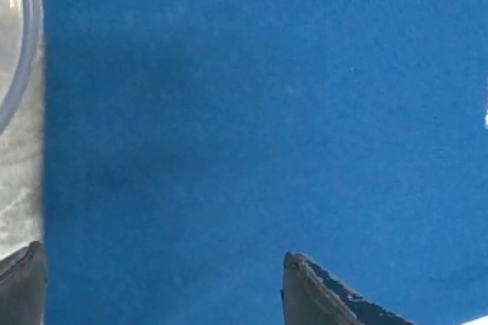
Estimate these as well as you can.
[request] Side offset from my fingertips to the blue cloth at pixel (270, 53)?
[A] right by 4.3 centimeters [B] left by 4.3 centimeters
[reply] A
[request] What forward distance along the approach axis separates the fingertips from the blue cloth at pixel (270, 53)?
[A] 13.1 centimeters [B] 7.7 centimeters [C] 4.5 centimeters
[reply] A
